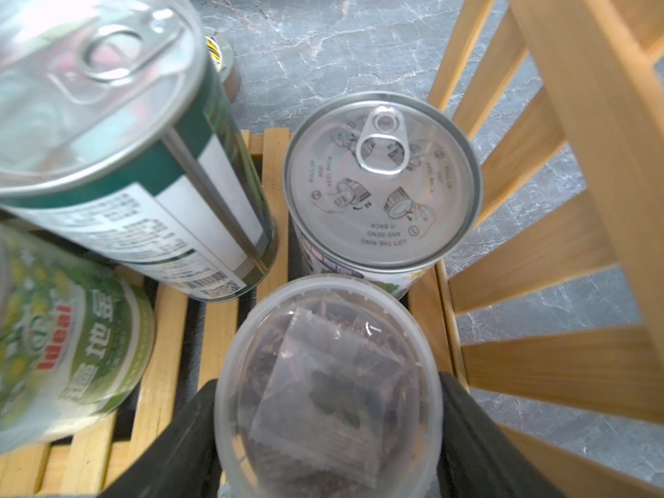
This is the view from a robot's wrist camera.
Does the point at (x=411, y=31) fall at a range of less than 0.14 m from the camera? no
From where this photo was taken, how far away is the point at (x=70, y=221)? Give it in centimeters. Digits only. 7.5
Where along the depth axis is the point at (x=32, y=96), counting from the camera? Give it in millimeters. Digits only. 76
